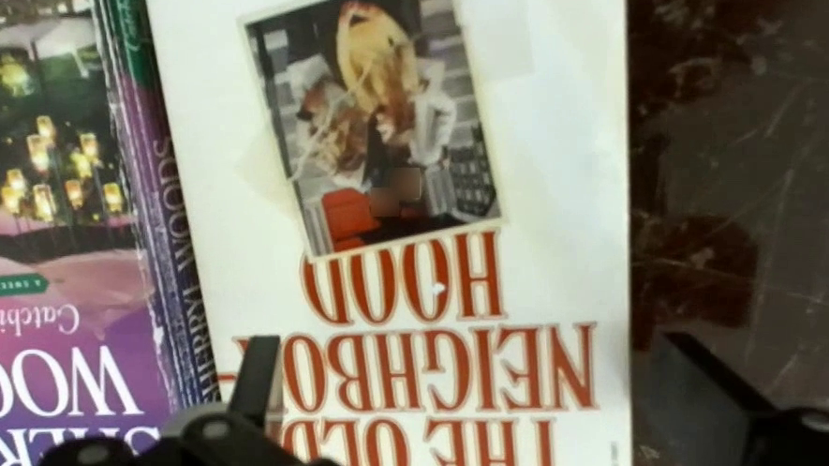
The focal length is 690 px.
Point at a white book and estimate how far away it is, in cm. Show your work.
Location: (393, 59)
Edge pixels: (191, 224), (628, 216)
Size in pixels = sqrt((628 - 191)^2 + (224 - 216)^2) = 437 px
Physical size: about 11.4 cm
Distance from the camera = focal length * physical size / size in pixels = 690 * 11.4 / 437 = 18.0 cm
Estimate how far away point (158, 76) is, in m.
0.181
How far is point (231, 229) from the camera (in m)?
0.191
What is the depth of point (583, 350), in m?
0.183
